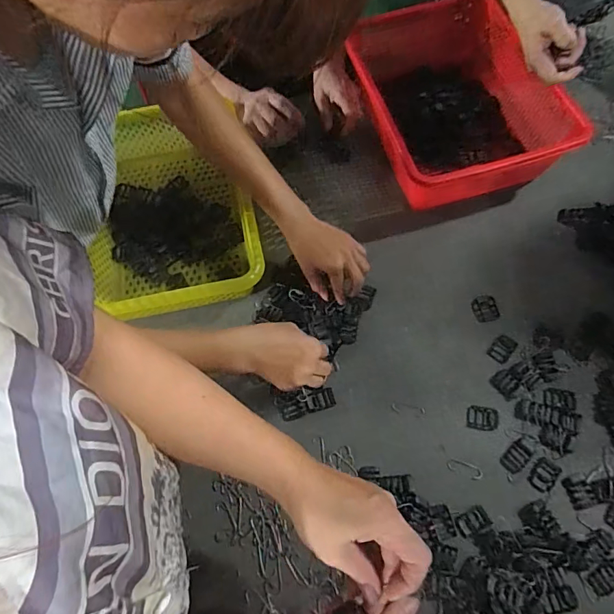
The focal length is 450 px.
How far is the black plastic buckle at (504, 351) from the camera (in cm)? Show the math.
Endpoints: (511, 337), (494, 360)
Physical span ≈ 3.9 cm
Span in pixels = √((511 − 494)² + (360 − 337)²) = 29 px
Distance = focal length × physical span ÷ span in pixels = 450 × 3.9 ÷ 29 = 60.5 cm
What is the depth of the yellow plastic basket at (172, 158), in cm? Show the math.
Endpoints: (156, 106), (156, 315)
Physical span ≈ 32.6 cm
Span in pixels = 315 − 106 = 209 px
Distance = focal length × physical span ÷ span in pixels = 450 × 32.6 ÷ 209 = 70.2 cm
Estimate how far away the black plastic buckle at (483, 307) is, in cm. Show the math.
Endpoints: (480, 295), (489, 322)
Physical span ≈ 4.1 cm
Span in pixels = √((489 − 480)² + (322 − 295)²) = 28 px
Distance = focal length × physical span ÷ span in pixels = 450 × 4.1 ÷ 28 = 65.9 cm
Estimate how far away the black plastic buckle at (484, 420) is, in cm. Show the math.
Endpoints: (466, 418), (498, 418)
Physical span ≈ 4.3 cm
Span in pixels = 498 − 466 = 32 px
Distance = focal length × physical span ÷ span in pixels = 450 × 4.3 ÷ 32 = 60.5 cm
